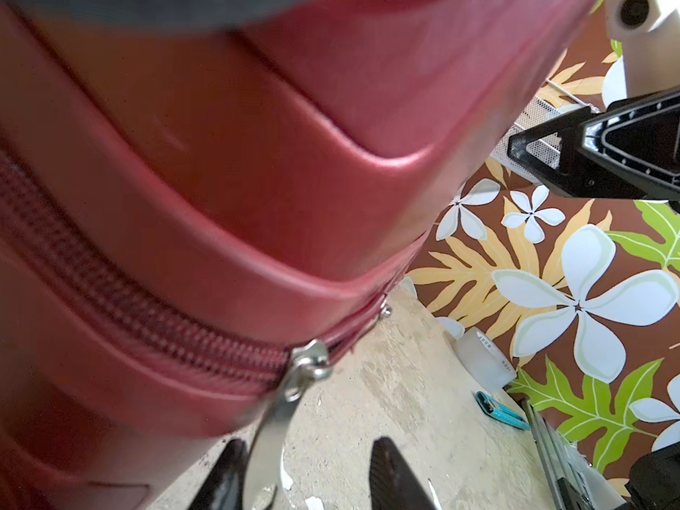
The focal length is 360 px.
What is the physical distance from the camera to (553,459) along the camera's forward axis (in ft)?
1.99

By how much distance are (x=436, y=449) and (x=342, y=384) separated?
0.12m

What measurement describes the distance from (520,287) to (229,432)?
29.33 inches

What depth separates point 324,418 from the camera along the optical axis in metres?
0.28

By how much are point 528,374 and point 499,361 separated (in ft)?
0.42

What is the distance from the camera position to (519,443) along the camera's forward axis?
0.55m

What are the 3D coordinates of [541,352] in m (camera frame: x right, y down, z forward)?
(0.382, 0.175, 0.732)

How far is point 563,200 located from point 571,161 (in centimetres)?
43.7

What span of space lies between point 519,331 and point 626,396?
0.20m

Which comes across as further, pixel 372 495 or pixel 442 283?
pixel 442 283

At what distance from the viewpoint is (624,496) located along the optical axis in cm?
71.7

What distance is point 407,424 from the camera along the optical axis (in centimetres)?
36.3

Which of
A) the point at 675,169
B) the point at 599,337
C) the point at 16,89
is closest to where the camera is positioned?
the point at 16,89

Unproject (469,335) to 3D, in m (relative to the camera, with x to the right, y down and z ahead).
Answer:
(0.222, 0.130, 0.654)

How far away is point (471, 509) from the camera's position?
0.34 meters

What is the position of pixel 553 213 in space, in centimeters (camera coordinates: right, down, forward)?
(38.3, -7.1, 69.5)

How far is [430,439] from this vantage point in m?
0.37

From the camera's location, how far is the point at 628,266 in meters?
0.67

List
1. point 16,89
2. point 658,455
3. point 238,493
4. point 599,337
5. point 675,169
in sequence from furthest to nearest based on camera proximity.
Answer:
point 599,337, point 658,455, point 675,169, point 238,493, point 16,89

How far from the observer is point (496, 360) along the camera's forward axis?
2.022 feet

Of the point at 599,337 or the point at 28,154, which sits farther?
the point at 599,337

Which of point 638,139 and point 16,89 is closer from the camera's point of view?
point 16,89

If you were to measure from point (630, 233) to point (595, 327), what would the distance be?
0.538 ft
